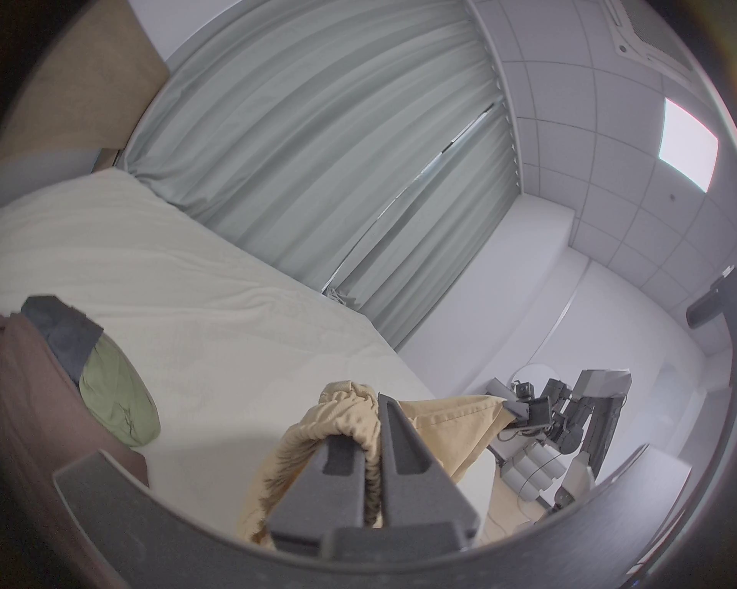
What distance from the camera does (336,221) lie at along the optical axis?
1.187m

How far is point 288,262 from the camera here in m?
1.185

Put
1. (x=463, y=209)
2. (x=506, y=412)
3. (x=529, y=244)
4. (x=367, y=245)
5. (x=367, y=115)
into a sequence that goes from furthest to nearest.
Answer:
(x=529, y=244), (x=463, y=209), (x=367, y=245), (x=367, y=115), (x=506, y=412)

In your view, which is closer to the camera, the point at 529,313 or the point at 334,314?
the point at 334,314

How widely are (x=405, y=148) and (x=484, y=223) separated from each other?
4.527ft

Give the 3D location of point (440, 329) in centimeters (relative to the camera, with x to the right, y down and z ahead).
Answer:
(83.2, 39.7, 219.6)

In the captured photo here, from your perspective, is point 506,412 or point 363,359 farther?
point 363,359

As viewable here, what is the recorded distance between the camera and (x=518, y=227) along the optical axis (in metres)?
2.044

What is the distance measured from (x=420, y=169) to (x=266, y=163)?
3.352 feet

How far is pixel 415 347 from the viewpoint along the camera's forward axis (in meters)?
2.260

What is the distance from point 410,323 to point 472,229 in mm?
1230

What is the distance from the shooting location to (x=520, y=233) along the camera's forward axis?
201.4cm

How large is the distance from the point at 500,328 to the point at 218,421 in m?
2.388

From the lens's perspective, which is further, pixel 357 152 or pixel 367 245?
pixel 367 245

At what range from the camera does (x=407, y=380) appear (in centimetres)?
108.2

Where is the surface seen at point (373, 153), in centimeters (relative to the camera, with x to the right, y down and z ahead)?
(2.9, -85.4, 104.6)

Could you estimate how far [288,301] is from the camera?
2.874 feet

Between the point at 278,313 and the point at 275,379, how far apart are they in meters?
0.330

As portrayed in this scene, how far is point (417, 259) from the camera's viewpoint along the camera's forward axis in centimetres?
175.3

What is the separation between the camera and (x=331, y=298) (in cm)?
148.0

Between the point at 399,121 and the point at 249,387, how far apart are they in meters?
1.488

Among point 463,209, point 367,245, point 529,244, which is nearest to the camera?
point 367,245

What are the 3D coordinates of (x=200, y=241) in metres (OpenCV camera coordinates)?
(-0.689, -0.221, 0.651)
